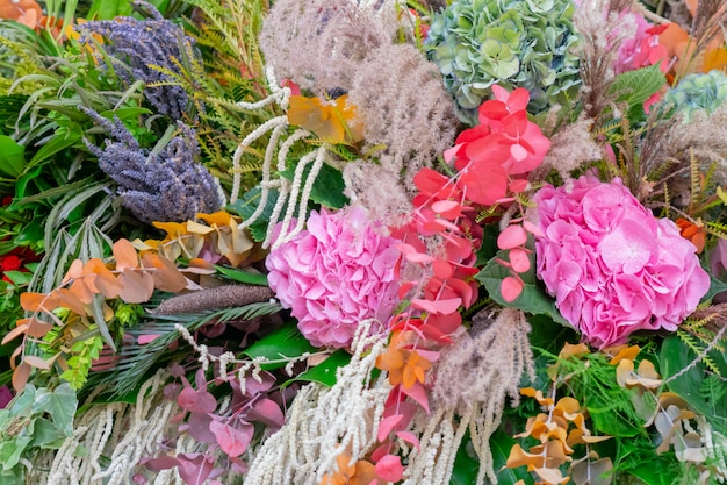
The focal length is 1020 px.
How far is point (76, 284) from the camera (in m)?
0.96
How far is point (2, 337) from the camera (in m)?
1.10
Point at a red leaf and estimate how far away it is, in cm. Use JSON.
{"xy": [437, 305], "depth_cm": 86.3}
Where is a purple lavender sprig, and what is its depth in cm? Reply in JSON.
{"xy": [157, 173], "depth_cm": 103.7}
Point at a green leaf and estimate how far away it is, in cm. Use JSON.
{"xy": [528, 293], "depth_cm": 90.4}
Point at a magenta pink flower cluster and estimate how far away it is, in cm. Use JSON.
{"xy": [614, 262], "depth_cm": 89.4}
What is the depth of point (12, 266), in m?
1.10
